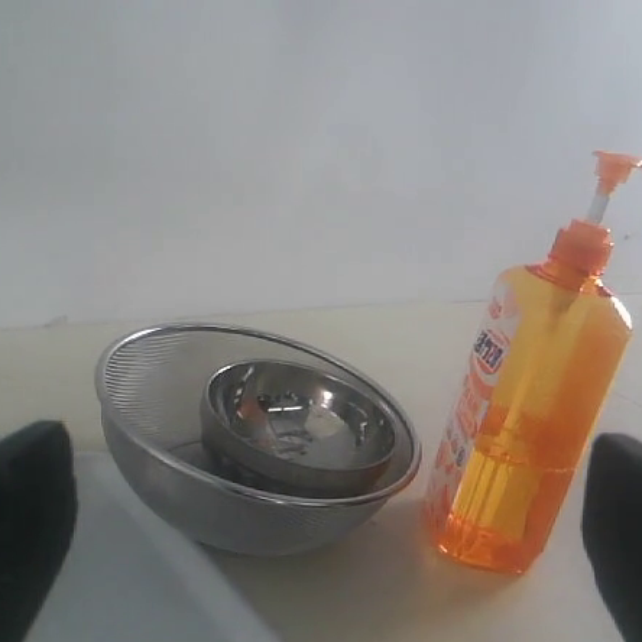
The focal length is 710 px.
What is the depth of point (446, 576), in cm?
46.6
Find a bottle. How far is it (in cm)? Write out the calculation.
Location: (555, 330)
Edges: (472, 564), (618, 153)
Size in pixels = sqrt((618 - 472)^2 + (564 - 153)^2) = 436 px
Actual size ≈ 28.3 cm
Depth = focal length * actual size / size in pixels = 710 * 28.3 / 436 = 46.1 cm
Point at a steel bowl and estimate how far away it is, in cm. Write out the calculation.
Location: (153, 372)
Edges: (99, 396), (402, 487)
Size in pixels = sqrt((402 - 99)^2 + (487 - 396)^2) = 316 px
Actual size ≈ 18.1 cm
Depth = focal length * actual size / size in pixels = 710 * 18.1 / 316 = 40.7 cm
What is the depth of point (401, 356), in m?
0.817
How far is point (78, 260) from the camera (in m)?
0.664
